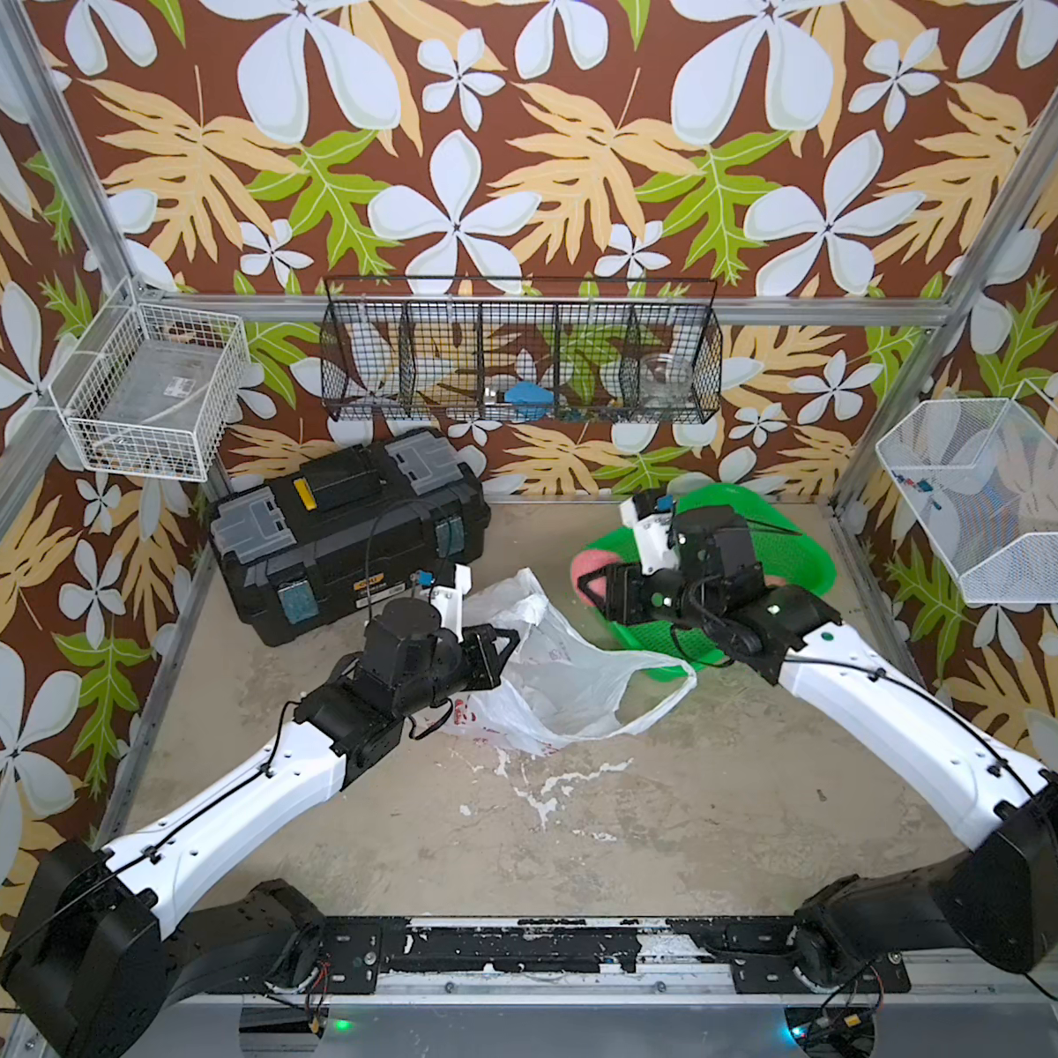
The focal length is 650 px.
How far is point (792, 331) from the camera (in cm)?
100.3
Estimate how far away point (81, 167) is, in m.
0.802
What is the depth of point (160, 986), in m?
0.435
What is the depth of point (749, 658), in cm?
56.4
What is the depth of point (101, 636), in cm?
88.8
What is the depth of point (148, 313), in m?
0.920
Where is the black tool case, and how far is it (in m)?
(298, 555), 0.920 m
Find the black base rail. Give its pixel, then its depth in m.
(754, 956), 0.757 m
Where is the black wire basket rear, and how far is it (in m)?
(424, 349), 0.999 m
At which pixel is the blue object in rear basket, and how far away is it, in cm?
(530, 399), 96.1 cm
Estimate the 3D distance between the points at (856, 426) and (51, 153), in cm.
124.9
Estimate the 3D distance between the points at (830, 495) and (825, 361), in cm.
31.7
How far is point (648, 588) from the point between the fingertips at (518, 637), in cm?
17.2
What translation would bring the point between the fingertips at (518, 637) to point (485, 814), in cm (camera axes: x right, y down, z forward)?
-4.3, 24.7, 8.8
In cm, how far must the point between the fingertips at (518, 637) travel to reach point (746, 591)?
27.6
